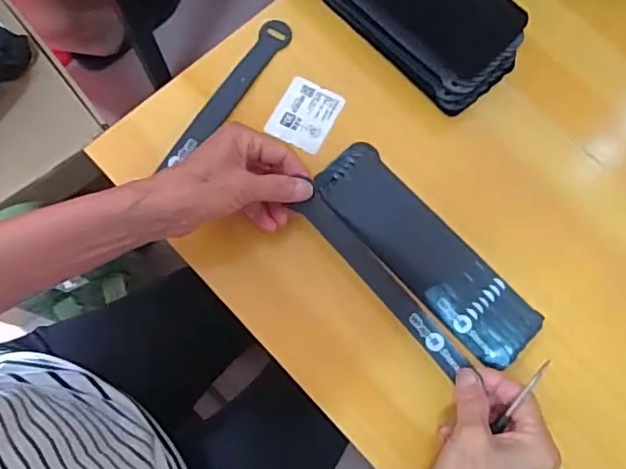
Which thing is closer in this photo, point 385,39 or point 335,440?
point 385,39

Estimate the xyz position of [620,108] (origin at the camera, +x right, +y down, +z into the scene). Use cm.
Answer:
(25.5, -10.4, 46.2)

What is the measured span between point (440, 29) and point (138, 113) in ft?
0.832

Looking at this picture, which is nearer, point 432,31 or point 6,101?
point 432,31

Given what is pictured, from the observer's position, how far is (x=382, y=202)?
1.456 ft

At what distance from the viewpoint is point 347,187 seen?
1.459 ft

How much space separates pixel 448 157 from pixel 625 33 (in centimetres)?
19.3

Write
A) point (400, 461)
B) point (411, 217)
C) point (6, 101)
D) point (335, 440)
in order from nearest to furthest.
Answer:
point (400, 461), point (411, 217), point (335, 440), point (6, 101)

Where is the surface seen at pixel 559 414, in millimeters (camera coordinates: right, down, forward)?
(177, 130, 400)

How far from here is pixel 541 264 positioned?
435 mm

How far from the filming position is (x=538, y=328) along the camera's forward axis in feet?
1.353

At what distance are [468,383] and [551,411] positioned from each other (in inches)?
3.12

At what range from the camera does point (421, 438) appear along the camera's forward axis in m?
0.395

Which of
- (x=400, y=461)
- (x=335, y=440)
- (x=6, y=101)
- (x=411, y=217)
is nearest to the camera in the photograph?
(x=400, y=461)

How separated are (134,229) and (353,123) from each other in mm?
211

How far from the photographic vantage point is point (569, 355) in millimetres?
412

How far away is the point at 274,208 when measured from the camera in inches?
16.33

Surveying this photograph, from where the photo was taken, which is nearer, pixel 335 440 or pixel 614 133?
pixel 614 133

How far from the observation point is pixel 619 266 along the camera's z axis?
0.430 meters

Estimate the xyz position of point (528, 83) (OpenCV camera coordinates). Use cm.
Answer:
(18.4, -12.8, 47.4)

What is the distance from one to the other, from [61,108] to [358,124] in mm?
353

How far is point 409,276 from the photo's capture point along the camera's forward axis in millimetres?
428

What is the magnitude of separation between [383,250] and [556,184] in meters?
0.156
